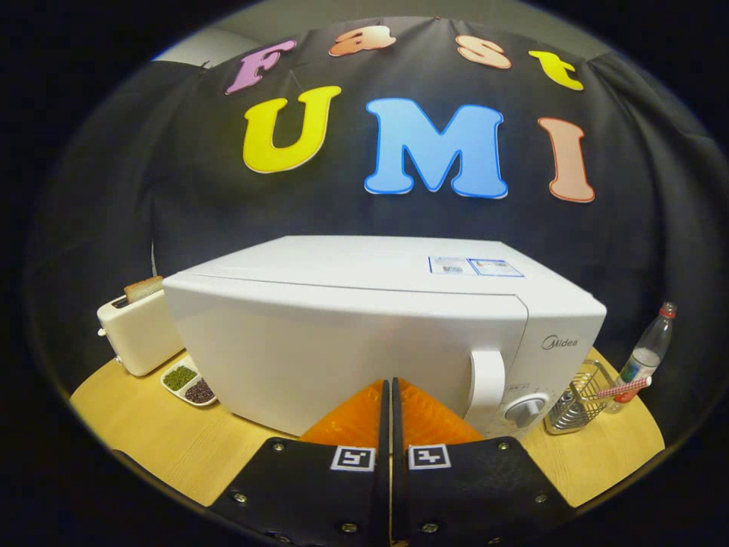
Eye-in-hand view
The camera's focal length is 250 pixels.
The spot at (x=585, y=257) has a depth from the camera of 45.9 cm.
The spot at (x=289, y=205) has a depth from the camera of 61.8 cm.
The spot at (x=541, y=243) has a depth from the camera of 50.1 cm.
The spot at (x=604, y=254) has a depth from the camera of 43.3 cm.
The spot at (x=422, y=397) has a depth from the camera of 11.3 cm.
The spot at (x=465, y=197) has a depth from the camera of 53.1 cm.
